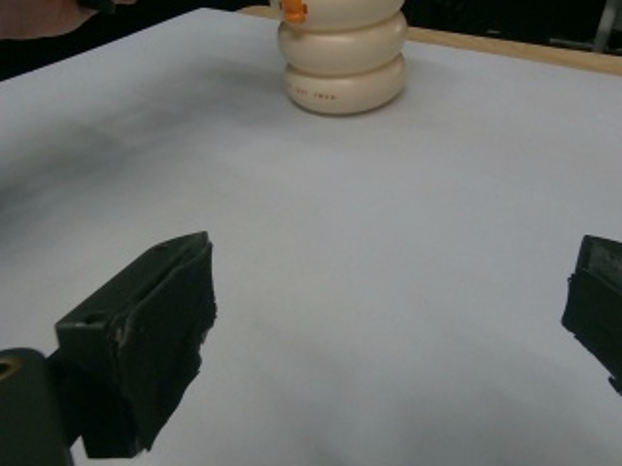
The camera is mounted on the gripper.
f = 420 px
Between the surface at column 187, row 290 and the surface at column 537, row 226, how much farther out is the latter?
The offset in depth of the surface at column 537, row 226 relative to the surface at column 187, row 290 is 14.1 cm.
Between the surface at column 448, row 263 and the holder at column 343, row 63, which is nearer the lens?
Of the holder at column 343, row 63 and the surface at column 448, row 263, the one in front from the camera's view is the surface at column 448, row 263.
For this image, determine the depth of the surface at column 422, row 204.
The distance between the lens and the surface at column 422, row 204 is 24.8 cm.
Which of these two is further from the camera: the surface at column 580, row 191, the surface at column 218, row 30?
In this photo, of the surface at column 580, row 191 and the surface at column 218, row 30, the more distant one is the surface at column 218, row 30.
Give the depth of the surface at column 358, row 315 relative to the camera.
The depth of the surface at column 358, row 315 is 19.7 cm.
